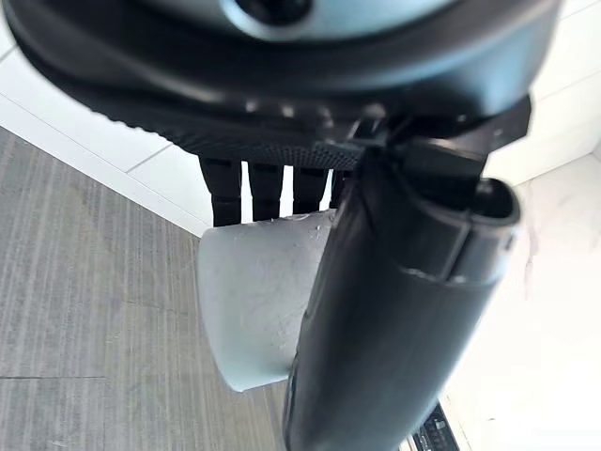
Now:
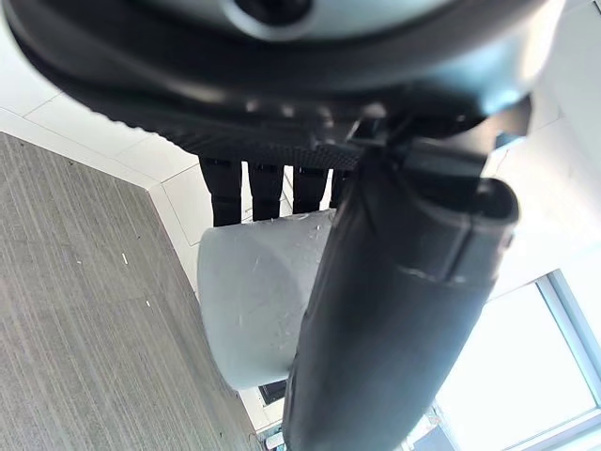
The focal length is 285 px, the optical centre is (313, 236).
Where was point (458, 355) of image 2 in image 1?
on the gripper
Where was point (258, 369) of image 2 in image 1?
moved
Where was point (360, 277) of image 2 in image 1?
on the gripper
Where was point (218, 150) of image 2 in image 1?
on the gripper
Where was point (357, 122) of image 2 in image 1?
on the gripper
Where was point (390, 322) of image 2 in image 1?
on the gripper
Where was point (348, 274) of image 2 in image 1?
on the gripper
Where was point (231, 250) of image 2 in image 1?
moved
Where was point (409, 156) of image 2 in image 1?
on the gripper
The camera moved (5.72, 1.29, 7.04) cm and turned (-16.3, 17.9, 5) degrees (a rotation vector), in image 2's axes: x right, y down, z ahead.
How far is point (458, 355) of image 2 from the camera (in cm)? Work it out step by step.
Match in image 1: it moves with the camera, so can't triangulate
Depth by eye ≈ 6.1 cm
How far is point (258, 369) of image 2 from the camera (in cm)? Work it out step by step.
Match in image 1: it moved, so can't triangulate
Depth by eye ≈ 10.6 cm
